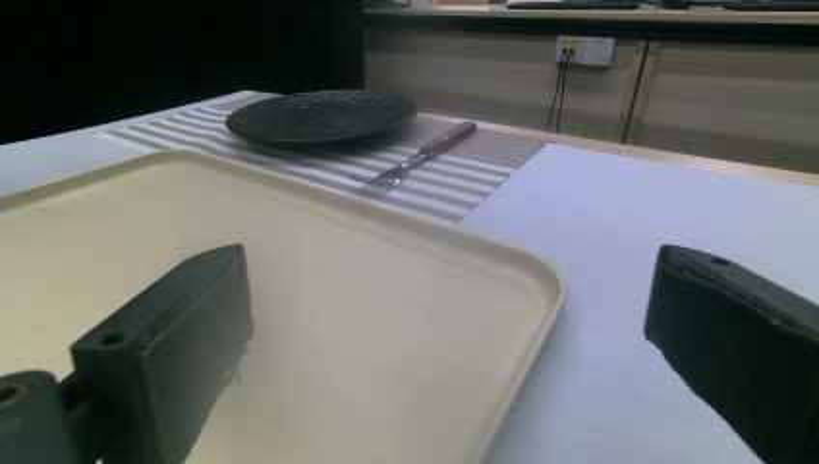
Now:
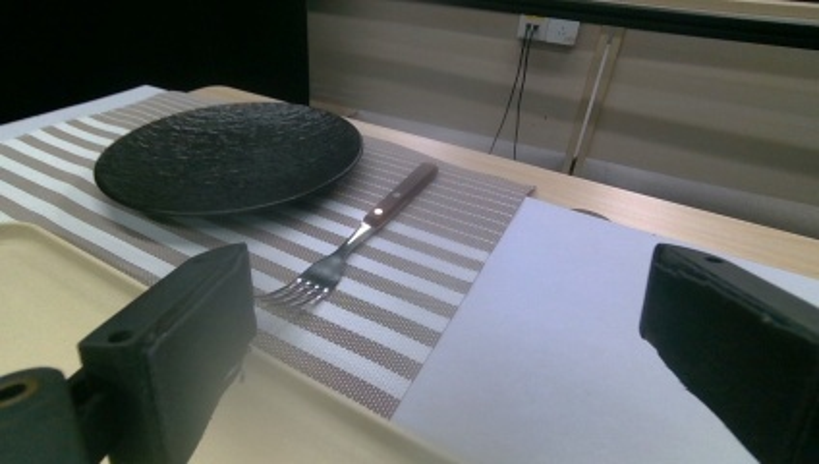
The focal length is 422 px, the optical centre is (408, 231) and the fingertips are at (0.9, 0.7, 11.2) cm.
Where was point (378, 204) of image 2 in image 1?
[430, 142]
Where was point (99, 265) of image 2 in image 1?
[239, 169]
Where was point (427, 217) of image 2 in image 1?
[467, 152]
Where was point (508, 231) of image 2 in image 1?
[532, 159]
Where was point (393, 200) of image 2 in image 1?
[441, 139]
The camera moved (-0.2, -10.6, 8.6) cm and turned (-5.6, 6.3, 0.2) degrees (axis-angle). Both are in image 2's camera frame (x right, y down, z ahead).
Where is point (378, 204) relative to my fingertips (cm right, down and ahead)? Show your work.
Same point in image 1: (430, 142)
Lens distortion: small
With the camera's turn undone = (430, 142) rotated by (5.6, -6.3, -0.2) degrees = (383, 98)
Parallax in y = 98 - 204 = -106 px
Pixels from centre = 98 - 231 = -133 px
Depth = (focal length × move down - pixels from centre × move ahead) / parallax = (422 × (-10.6) - (-133) × 8.6) / (-106) = (-4473.2 - (-1143.8)) / (-106) = -3329.4 / (-106) = 31.4 cm
Right of the camera = (x - centre x) × depth / focal length = (378 - 408) × 31.4 / 422 = -2.2 cm
Down from the camera = (y - centre y) × depth / focal length = (204 - 231) × 31.4 / 422 = -2.0 cm
From the fingertips = (right, down, depth) - fingertips = (-2.2, -2.0, 31.4) - (0.9, 0.7, 11.2) = (-3.1, -2.7, 20.2) cm
If I closed now, would that point be between the fingertips? no
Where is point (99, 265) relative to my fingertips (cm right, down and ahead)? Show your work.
Same point in image 1: (239, 169)
Lens distortion: small
With the camera's turn undone = (239, 169) rotated by (5.6, -6.3, -0.2) degrees = (178, 122)
Parallax in y = 122 - 265 = -143 px
Pixels from centre = 122 - 231 = -109 px
Depth = (focal length × move down - pixels from centre × move ahead) / parallax = (422 × (-10.6) - (-109) × 8.6) / (-143) = (-4473.2 - (-937.4)) / (-143) = -3535.8 / (-143) = 24.7 cm
Right of the camera ≈ -18.3 cm
Down from the camera ≈ 2.0 cm
From the fingertips = (right, down, depth) - fingertips = (-18.3, 2.0, 24.7) - (0.9, 0.7, 11.2) = (-19.2, 1.3, 13.5) cm
If I closed now, would that point be between the fingertips? no
